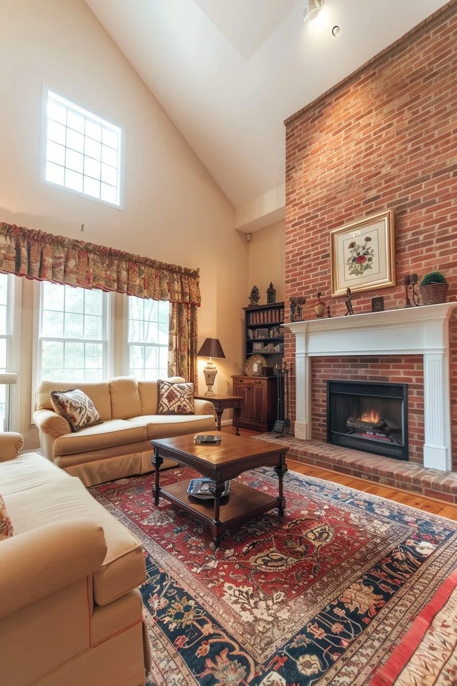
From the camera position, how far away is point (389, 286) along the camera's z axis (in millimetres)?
3385

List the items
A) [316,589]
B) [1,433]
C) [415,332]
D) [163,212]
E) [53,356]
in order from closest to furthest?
[316,589] → [1,433] → [415,332] → [53,356] → [163,212]

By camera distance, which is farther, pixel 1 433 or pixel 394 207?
pixel 394 207

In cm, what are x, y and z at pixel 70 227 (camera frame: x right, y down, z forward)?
(-182, -133, 393)

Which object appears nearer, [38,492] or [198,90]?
[38,492]

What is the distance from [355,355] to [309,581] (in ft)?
8.16

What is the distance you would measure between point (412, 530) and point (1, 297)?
4.06 m

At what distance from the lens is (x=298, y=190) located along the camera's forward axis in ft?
14.2

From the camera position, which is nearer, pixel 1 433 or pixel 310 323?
pixel 1 433

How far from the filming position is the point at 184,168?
16.9ft

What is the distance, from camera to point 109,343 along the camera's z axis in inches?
168

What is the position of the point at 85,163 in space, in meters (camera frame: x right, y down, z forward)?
(-1.75, -2.21, 4.18)

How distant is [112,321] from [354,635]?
151 inches

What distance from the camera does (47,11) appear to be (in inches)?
150

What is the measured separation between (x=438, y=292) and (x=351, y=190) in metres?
1.58

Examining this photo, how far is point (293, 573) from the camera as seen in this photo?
1.67 metres

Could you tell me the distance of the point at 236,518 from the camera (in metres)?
1.95

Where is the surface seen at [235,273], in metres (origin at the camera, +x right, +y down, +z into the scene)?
(0.12, -1.18, 5.82)

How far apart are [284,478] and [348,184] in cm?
318

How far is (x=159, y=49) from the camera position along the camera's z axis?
4215mm

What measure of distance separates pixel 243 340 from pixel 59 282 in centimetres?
309

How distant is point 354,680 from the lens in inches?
44.0

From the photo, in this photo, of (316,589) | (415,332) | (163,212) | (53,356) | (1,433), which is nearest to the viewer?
(316,589)
